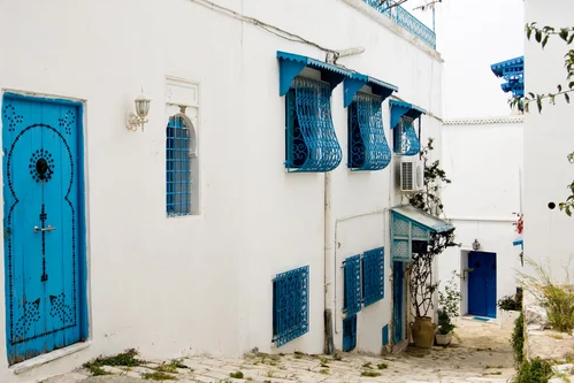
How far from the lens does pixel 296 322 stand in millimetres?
9013

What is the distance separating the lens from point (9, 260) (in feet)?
16.9

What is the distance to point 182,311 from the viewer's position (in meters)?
6.96

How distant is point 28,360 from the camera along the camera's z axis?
5.28 meters

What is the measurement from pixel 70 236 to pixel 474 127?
1673 centimetres

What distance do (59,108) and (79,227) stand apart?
98cm

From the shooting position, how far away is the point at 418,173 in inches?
534

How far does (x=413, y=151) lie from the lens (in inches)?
547

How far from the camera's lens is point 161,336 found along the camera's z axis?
261 inches

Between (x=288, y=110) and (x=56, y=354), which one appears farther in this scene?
(x=288, y=110)

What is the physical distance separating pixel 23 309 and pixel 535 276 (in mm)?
7874

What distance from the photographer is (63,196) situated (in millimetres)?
5646

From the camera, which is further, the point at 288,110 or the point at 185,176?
the point at 288,110

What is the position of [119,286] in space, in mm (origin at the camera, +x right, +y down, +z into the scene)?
(-1460, 830, 6098)

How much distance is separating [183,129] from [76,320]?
232cm

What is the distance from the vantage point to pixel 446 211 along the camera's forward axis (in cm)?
2129

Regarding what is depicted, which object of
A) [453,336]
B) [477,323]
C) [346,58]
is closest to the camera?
[346,58]

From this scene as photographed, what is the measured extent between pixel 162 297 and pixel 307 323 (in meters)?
3.15

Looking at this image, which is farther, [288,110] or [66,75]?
[288,110]

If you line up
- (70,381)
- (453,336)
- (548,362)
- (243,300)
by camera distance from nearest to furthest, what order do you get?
(70,381) → (548,362) → (243,300) → (453,336)

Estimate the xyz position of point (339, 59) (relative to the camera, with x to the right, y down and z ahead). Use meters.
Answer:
(0.80, -2.00, 10.65)

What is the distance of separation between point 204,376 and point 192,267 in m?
1.26

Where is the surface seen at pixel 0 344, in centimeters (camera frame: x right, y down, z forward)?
(-203, 108, 496)
